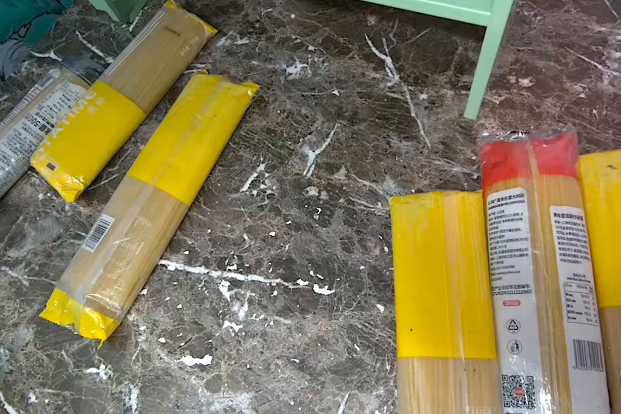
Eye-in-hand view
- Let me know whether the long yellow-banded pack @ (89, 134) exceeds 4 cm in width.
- Yes
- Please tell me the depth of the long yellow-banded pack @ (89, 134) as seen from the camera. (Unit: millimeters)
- 431 mm
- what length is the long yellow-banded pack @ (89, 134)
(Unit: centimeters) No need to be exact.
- 26 cm
